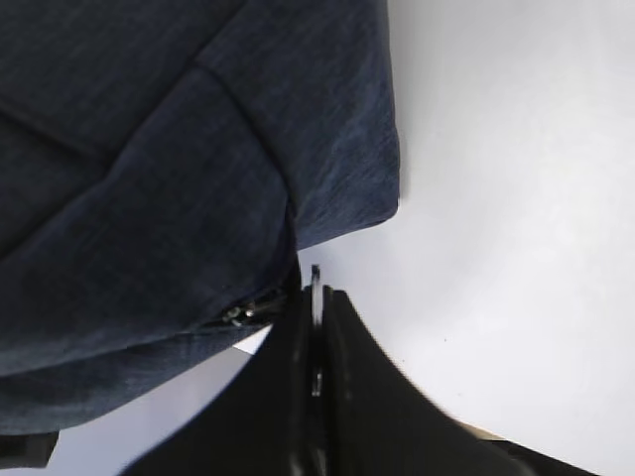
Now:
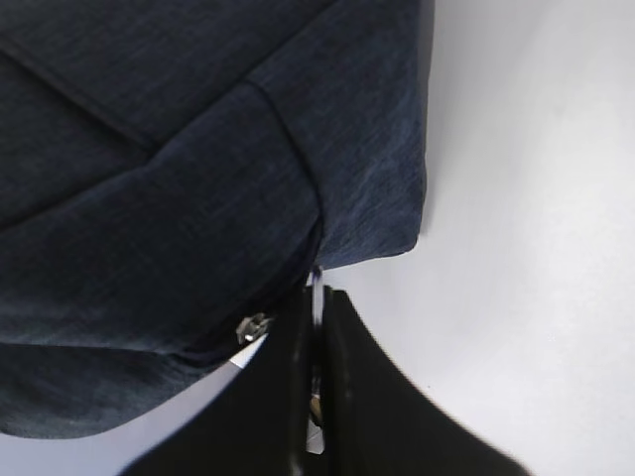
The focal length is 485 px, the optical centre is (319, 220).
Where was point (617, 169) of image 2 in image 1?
[592, 82]
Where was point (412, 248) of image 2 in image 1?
[394, 214]
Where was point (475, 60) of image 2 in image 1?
out of view
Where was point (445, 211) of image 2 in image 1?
[424, 166]
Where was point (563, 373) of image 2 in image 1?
[576, 314]
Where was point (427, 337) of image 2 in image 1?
[432, 302]
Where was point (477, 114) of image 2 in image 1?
[435, 54]
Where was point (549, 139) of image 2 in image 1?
[514, 65]
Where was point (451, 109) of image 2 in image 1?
[408, 54]
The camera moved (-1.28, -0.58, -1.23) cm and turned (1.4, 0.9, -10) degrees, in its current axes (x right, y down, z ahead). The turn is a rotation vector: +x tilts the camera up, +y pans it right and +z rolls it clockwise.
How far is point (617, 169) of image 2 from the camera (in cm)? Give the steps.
Same point in image 1: (592, 82)
Lens distortion: small
Without the rotation = (592, 82) rotated by (-1.4, -0.9, 10) degrees = (599, 144)
Parallax in y = 144 - 169 = -25 px
Pixels from centre = 144 - 220 = -76 px
Depth = (focal length * move down - pixels from centre * move ahead) / parallax = (485 * (-0.58) - (-76) * (-1.23)) / (-25) = (-281.3 - 93.48) / (-25) = -374.78 / (-25) = 15.0 cm
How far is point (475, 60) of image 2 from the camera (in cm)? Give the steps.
Same point in image 1: out of view, so can't triangulate
Estimated depth: about 17.3 cm
